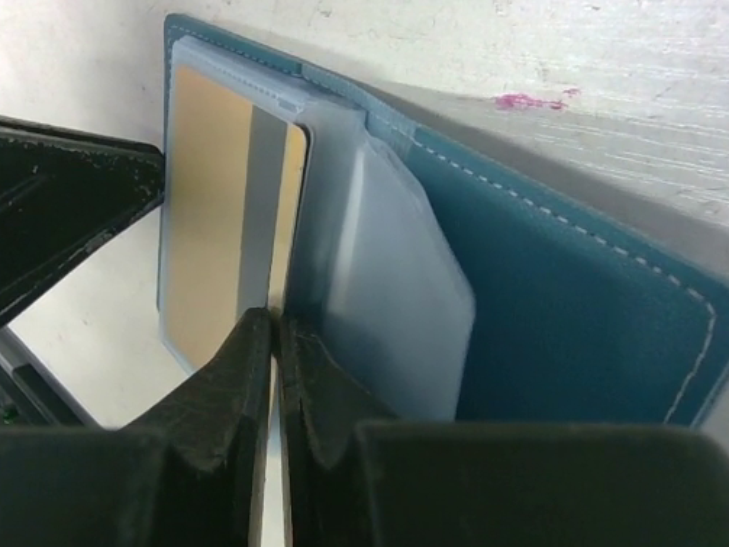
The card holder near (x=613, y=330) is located 7 centimeters from the end effector's fingertips.
